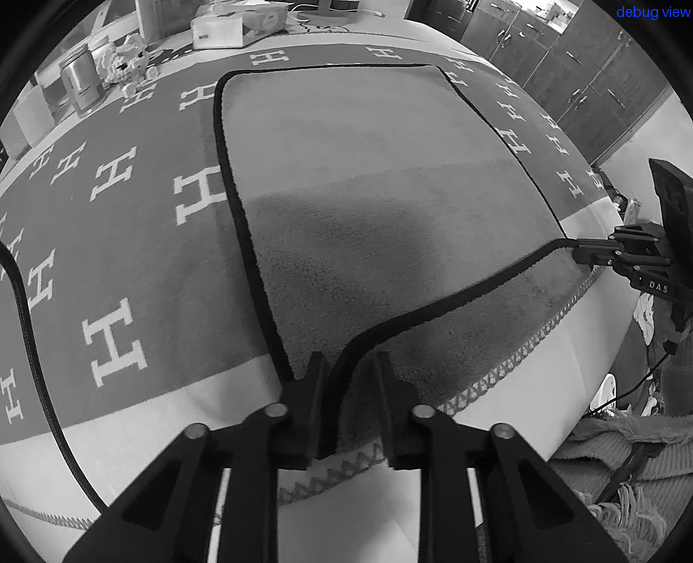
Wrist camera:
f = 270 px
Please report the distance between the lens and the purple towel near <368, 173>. 17.4 cm
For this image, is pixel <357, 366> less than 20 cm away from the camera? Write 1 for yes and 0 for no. 1
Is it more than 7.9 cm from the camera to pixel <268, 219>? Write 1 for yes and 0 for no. 1
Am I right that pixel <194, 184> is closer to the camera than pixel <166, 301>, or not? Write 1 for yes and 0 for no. 0
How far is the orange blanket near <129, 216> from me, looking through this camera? 13.8 cm
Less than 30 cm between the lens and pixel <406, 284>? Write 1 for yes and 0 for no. 1
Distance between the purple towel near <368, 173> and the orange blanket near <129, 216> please 17.7 cm
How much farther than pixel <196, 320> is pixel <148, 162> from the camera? 2.5 cm
